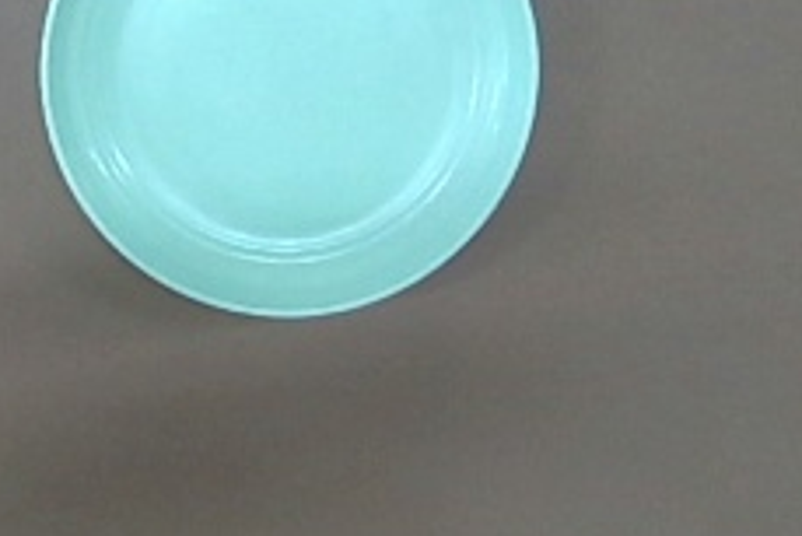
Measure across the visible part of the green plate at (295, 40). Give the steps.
Actual span ≈ 19.6 cm
Edge pixels: (43, 68), (537, 68)
Apparent span = 537 - 43 = 494 px
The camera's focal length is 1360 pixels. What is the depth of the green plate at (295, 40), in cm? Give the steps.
Depth = focal length × actual span / apparent span = 1360 × 19.6 / 494 = 54.0 cm
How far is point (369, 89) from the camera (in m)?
0.558
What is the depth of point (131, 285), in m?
0.576
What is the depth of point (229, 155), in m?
0.561
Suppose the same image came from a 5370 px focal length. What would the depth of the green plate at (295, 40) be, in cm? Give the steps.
Depth = focal length × actual span / apparent span = 5370 × 19.6 / 494 = 213.1 cm
